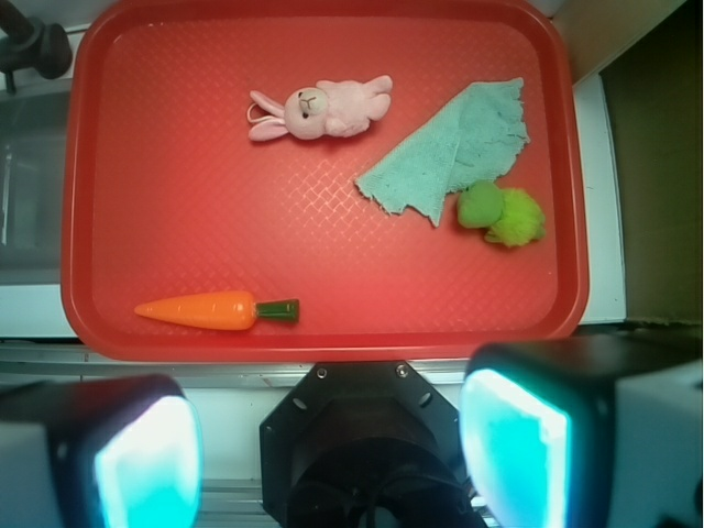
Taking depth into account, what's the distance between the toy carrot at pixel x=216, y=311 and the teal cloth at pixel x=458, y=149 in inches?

9.0

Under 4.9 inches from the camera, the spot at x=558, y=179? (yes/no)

No

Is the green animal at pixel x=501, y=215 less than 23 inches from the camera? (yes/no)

Yes

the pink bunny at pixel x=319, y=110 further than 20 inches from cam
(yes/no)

No

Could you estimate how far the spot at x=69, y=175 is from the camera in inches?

10.8

